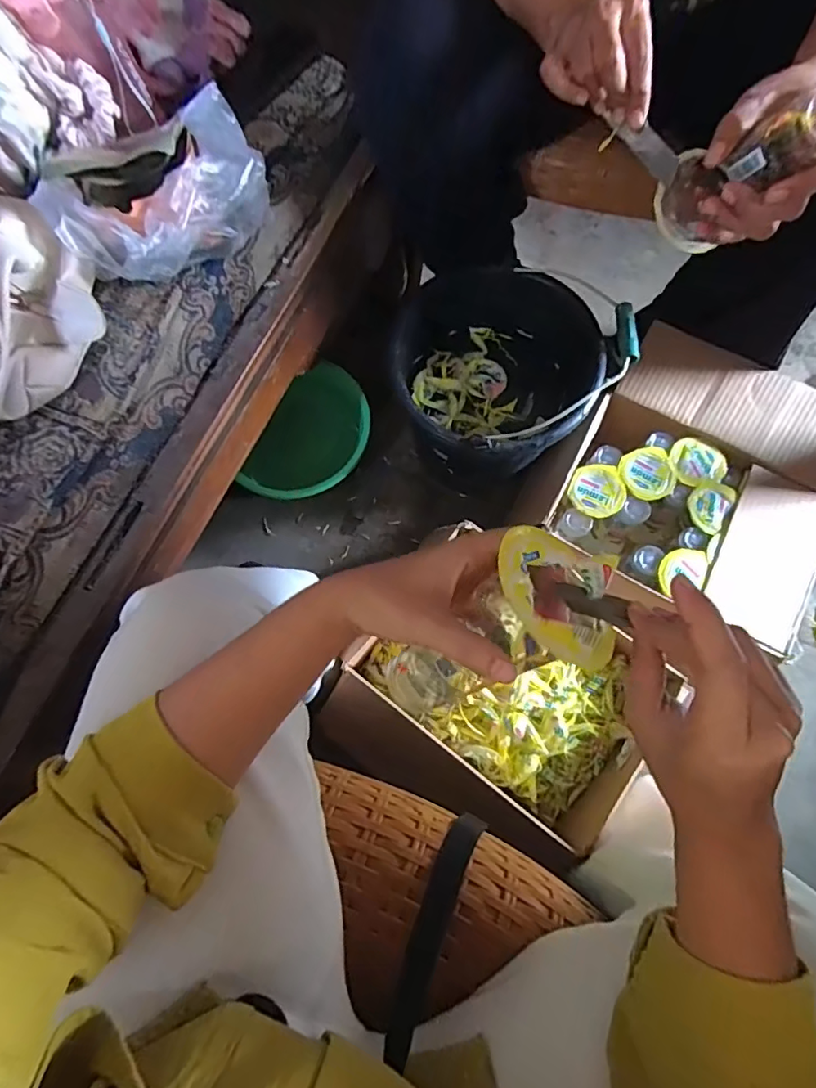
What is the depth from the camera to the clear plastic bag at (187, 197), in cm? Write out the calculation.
Edges: (62, 243), (258, 152)
True size across the line of sight ≈ 21.0 cm
Apparent size = √((258 − 62)² + (243 − 152)²) = 216 px
Focal length ≈ 540 px
Depth = focal length × true size ÷ apparent size = 540 × 21.0 ÷ 216 = 52.5 cm
